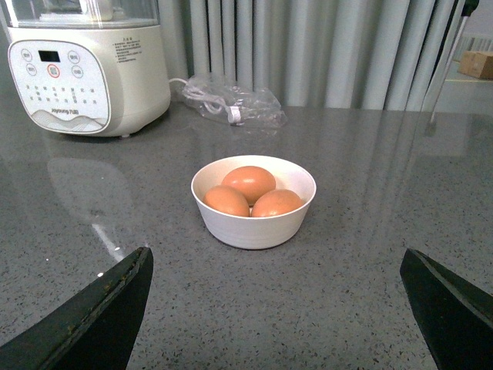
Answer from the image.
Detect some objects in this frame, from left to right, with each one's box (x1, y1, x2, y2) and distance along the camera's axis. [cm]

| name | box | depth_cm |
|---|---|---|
| white kitchen appliance | [1, 0, 170, 136] | 42.5 |
| clear plastic bag | [169, 73, 287, 128] | 60.2 |
| white power cord | [169, 78, 241, 123] | 60.7 |
| white bowl | [191, 155, 316, 250] | 26.1 |
| brown egg | [203, 185, 250, 217] | 27.8 |
| brown egg | [222, 166, 276, 205] | 30.9 |
| brown egg | [251, 190, 304, 217] | 27.0 |

